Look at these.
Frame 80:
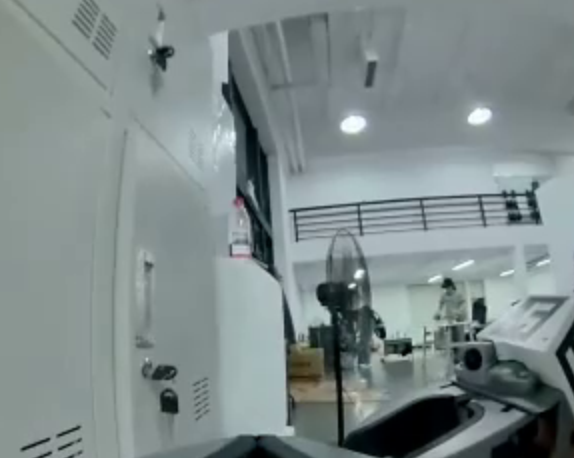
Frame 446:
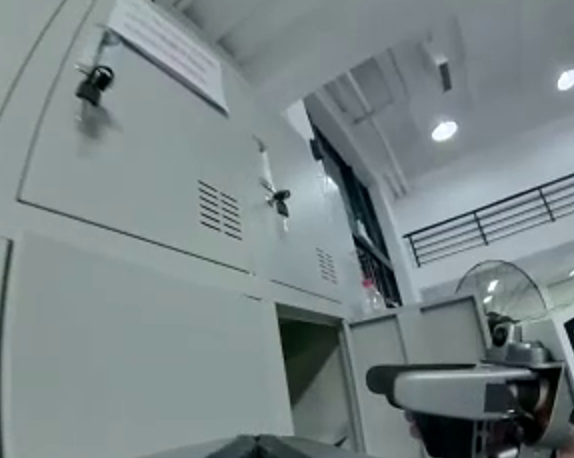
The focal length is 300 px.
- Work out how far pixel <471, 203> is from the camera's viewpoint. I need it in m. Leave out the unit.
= 5.79
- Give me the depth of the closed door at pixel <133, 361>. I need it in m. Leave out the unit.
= 0.18
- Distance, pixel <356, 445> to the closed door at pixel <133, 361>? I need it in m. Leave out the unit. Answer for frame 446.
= 0.50
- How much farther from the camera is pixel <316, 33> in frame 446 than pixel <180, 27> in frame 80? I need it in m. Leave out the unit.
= 0.86
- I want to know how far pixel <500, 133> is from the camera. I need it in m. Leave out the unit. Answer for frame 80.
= 6.16
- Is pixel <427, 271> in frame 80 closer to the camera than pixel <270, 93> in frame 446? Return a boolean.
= False
